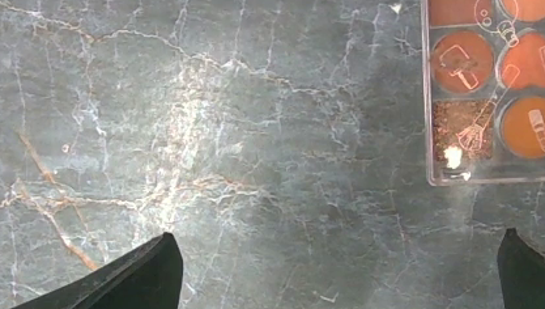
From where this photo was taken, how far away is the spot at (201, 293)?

Roughly 19.8 centimeters

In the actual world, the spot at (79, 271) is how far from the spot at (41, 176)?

Roughly 3.6 centimeters

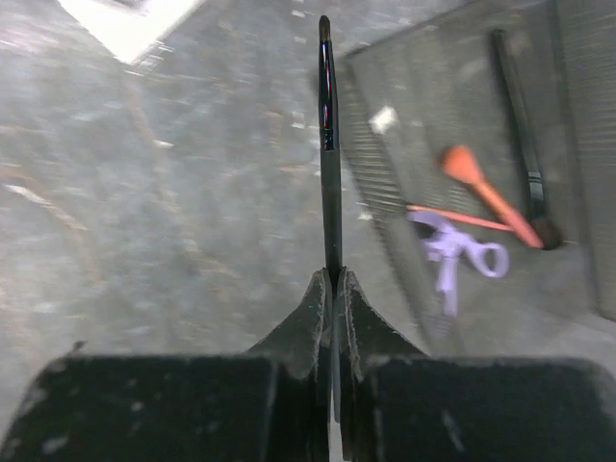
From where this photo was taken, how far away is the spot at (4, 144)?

Roughly 19.2 centimeters

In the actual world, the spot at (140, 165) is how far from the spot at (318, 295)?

Roughly 14.0 centimeters

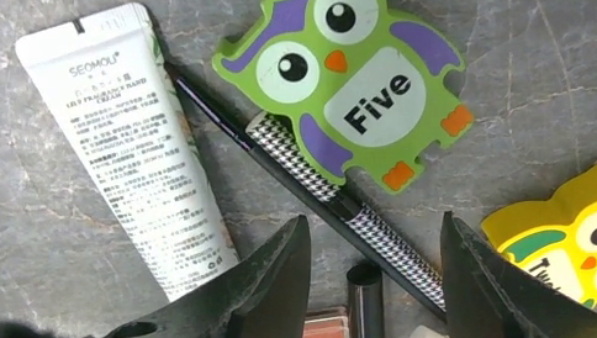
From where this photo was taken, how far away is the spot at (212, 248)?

Roughly 17.5 centimeters

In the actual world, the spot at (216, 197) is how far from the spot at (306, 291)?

Roughly 6.3 centimeters

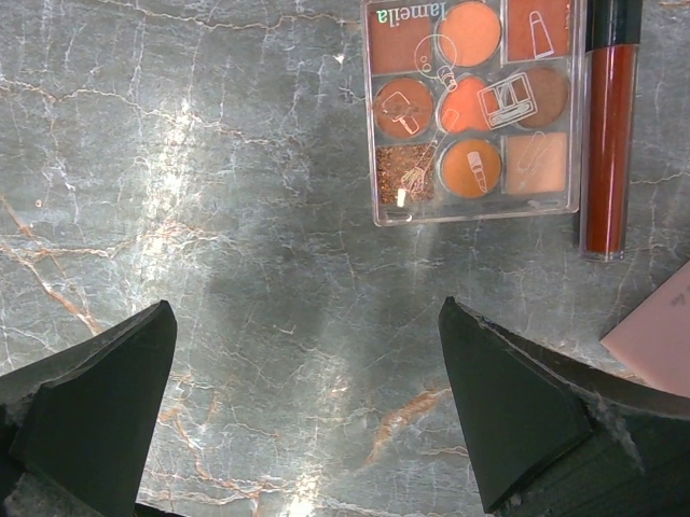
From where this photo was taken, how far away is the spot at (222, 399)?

Roughly 18.0 centimeters

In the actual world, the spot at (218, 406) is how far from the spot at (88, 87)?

Roughly 12.7 centimeters

